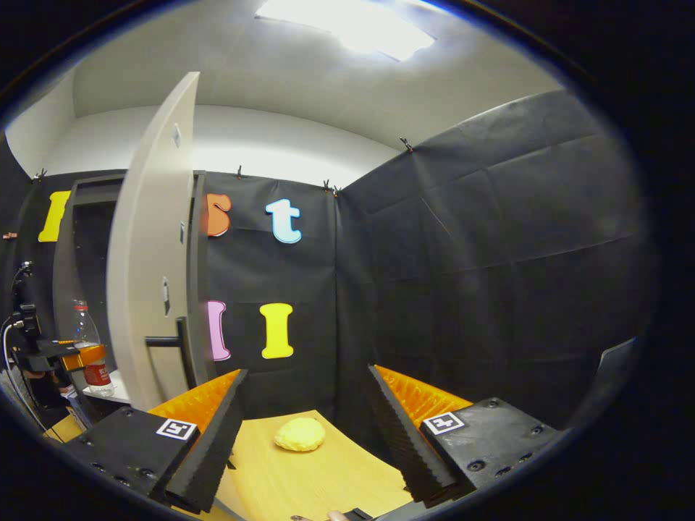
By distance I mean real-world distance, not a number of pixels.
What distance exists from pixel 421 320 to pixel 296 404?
79.5 cm

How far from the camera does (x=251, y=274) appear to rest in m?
0.99

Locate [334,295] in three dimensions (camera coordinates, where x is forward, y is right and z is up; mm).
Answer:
(1222, -68, -212)

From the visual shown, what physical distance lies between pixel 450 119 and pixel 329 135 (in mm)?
1358

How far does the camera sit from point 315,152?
67.66 inches

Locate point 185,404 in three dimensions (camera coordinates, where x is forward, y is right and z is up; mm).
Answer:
(71, -74, -81)

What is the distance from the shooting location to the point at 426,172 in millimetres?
832

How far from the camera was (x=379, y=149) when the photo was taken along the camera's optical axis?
2262 mm

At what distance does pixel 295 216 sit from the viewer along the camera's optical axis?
1.19 meters

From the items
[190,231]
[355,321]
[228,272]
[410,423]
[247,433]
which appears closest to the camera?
[410,423]

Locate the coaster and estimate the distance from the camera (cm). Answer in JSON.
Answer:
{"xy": [300, 435], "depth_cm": 51.4}

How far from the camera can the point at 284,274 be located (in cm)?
108.3

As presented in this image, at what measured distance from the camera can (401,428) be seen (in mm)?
72

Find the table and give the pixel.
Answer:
(302,478)

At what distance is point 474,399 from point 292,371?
0.84 metres

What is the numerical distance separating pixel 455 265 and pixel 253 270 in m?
0.84

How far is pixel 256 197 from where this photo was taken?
1.09m

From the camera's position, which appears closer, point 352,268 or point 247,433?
point 247,433

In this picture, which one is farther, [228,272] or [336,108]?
[336,108]

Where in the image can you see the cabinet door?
(150, 246)
